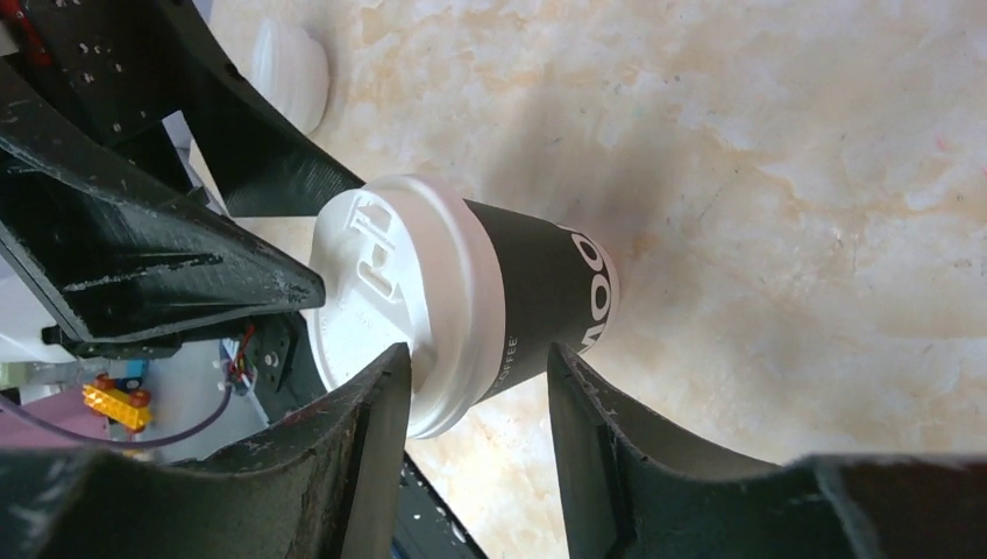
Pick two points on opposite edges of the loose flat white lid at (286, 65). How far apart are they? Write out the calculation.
Physical size: about 7.3 cm
Opposite edges: (256, 37), (326, 103)
Size in pixels = sqrt((326 - 256)^2 + (103 - 37)^2) = 96 px
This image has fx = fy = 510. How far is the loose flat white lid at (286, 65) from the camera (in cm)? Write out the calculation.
Distance from the camera = focal length * physical size / size in pixels = 510 * 7.3 / 96 = 38.8 cm
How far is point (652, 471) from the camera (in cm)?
6.2
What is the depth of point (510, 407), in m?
0.284
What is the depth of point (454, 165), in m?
0.307
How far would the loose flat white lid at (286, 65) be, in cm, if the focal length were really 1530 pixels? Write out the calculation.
Distance from the camera = focal length * physical size / size in pixels = 1530 * 7.3 / 96 = 116.3 cm
